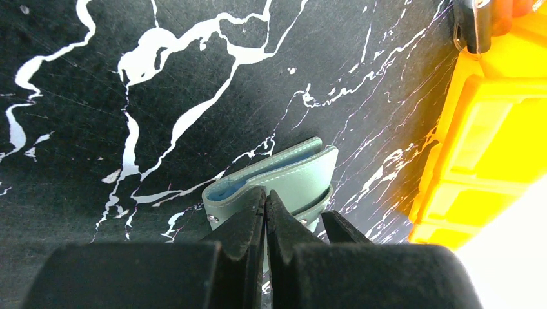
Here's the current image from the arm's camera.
Q: Can you tell which is nearer the fingertips, the orange bin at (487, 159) or the grey-green folding wallet? Use a full sentence.
A: Between the orange bin and the grey-green folding wallet, the closer to the fingers is the grey-green folding wallet.
